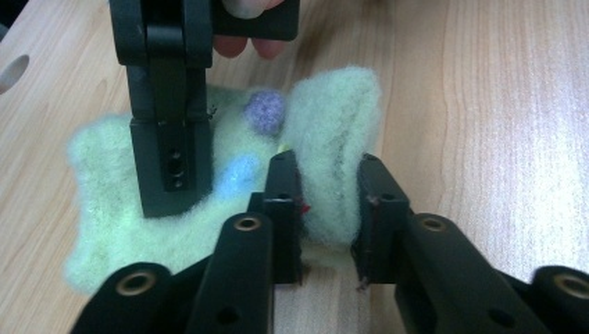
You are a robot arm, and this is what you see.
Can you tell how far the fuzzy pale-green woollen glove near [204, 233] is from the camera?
0.092 meters

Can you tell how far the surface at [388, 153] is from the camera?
0.118 meters

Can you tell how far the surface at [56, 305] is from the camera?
0.155 meters

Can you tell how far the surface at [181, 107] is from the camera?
0.086 meters

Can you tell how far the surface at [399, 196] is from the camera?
0.074 meters

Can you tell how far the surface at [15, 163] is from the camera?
0.230 meters

